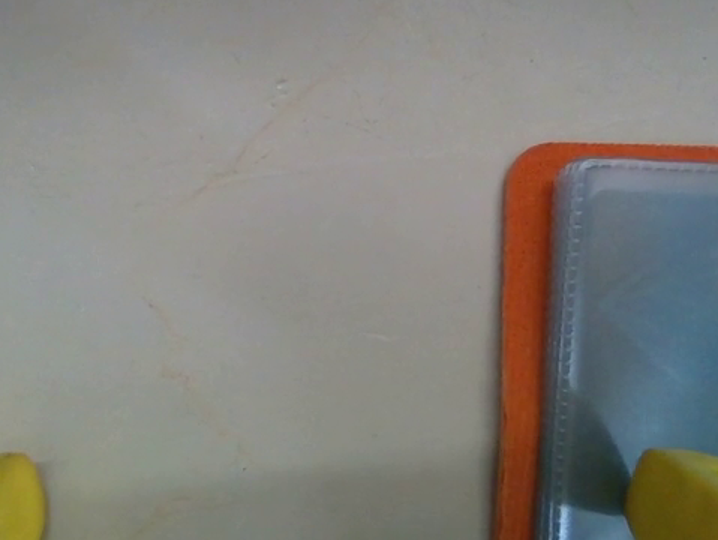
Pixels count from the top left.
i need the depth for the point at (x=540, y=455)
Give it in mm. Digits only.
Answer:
99
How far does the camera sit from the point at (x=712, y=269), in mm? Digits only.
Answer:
98
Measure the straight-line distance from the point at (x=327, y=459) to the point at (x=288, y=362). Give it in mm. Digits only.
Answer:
18
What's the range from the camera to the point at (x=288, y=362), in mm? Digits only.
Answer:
97
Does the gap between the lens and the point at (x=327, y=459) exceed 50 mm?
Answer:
Yes.
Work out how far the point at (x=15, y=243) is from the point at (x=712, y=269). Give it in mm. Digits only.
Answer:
113
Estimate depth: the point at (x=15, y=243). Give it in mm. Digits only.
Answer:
92
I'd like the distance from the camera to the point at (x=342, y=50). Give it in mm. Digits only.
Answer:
97
